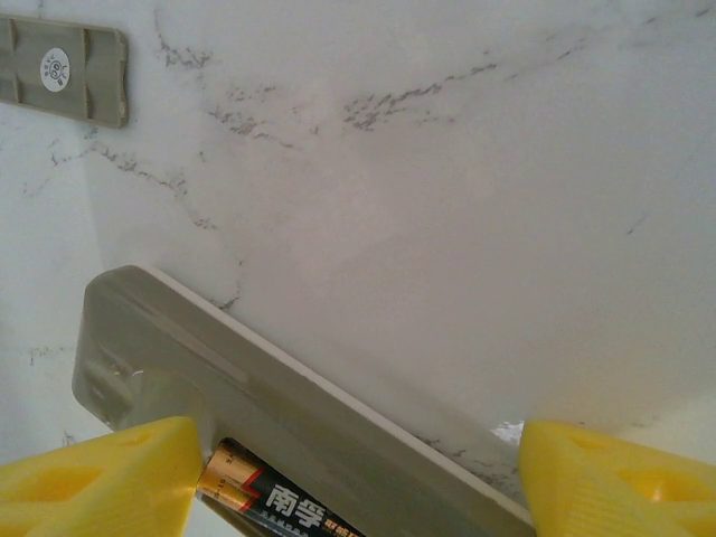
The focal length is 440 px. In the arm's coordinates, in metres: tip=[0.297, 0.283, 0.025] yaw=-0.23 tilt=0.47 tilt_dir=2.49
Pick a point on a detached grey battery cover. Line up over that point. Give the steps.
Detached grey battery cover: pixel (60, 67)
Spot straight below the gripper: (360, 442)
Offset right in the image ~ -0.093 m
Offset up in the image ~ 0.083 m
Image right, in the arm's axes = (cos(yaw), sin(yaw)) = (cos(-0.23), sin(-0.23)) = (0.974, -0.228)
Image up, in the arm's axes = (-sin(yaw), cos(yaw)) = (0.228, 0.974)
Move = offset right * image right + offset up * image up = -0.093 * (0.974, -0.228) + 0.083 * (0.228, 0.974) = (-0.072, 0.102) m
Target = tip + move = (0.297, 0.283) + (-0.072, 0.102) = (0.225, 0.385) m
Distance to move = sqrt((-0.072)**2 + 0.102**2) = 0.125 m
Lined up before the move (within 0.02 m)? 0.125 >= 0.02, so no
